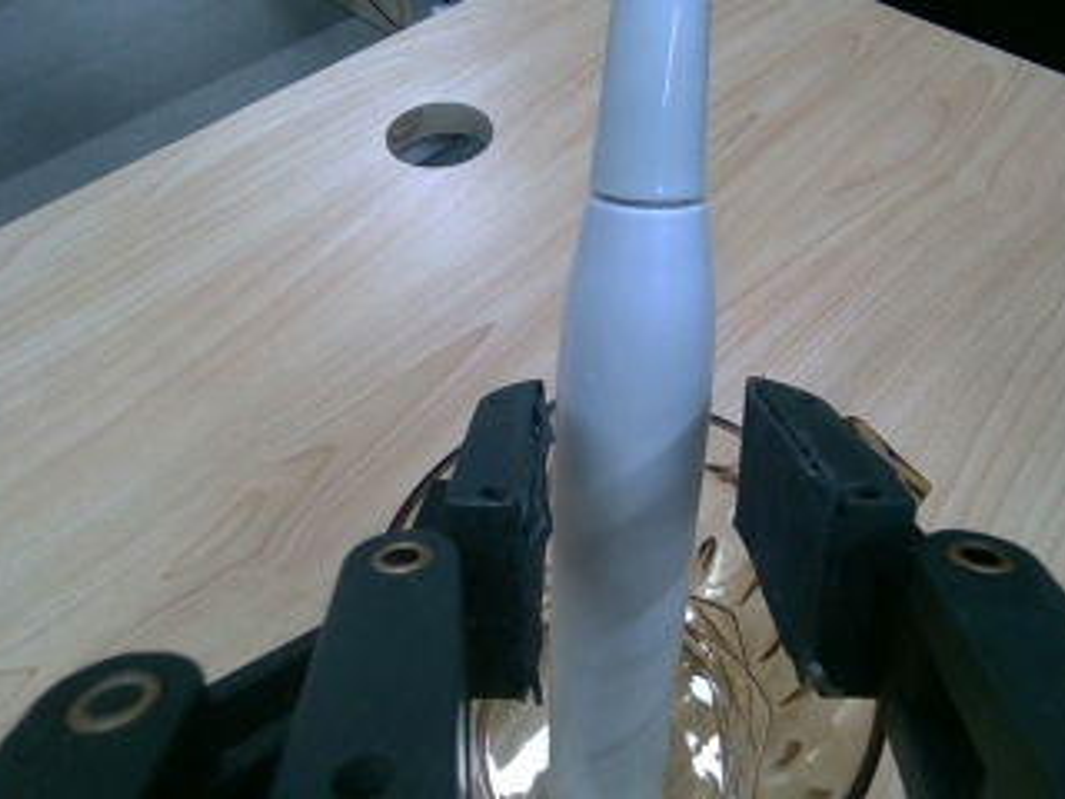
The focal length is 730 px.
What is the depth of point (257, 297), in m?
0.27
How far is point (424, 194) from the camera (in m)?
0.31
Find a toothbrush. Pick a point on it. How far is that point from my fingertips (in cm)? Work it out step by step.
Where the fingertips would meet: pixel (631, 447), depth ≈ 11.4 cm
Toothbrush: pixel (640, 307), depth ≈ 9.0 cm
Forward = object depth - fingertip depth = 9.0 - 11.4 = -2.4 cm
Right of the fingertips ≈ -0.1 cm
Down from the fingertips ≈ -1.9 cm
Straight-line distance = √(forward² + right² + down²) = √((-2.4)² + (-0.1)² + (-1.9)²) = 3.1 cm
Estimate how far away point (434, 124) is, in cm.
35.0
